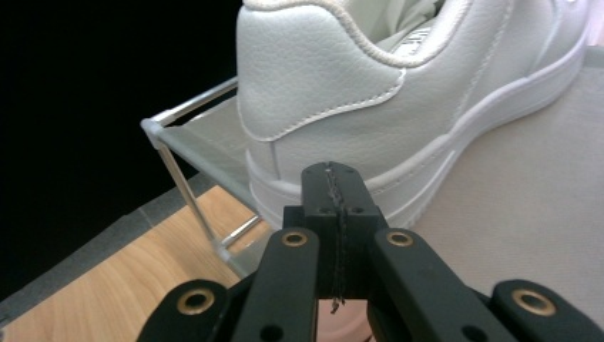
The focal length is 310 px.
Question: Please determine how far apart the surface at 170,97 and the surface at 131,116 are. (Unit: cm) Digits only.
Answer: 14.6

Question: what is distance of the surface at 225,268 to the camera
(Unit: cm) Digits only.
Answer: 37.0

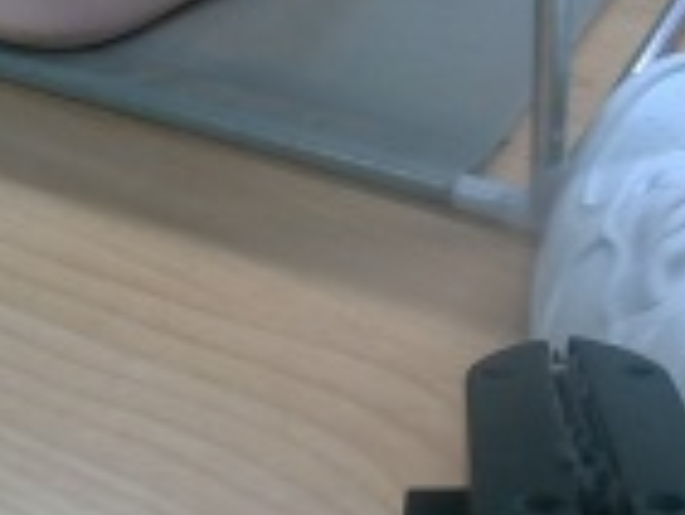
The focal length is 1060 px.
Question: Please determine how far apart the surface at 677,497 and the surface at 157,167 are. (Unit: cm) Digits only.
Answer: 30.4

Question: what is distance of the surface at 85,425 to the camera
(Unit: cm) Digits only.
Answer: 28.6

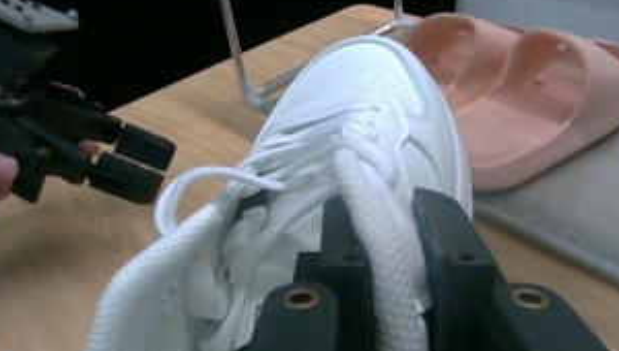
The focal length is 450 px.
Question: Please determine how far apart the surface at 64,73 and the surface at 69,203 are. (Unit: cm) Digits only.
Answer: 92.3

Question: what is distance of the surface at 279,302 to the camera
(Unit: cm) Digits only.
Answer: 6.9

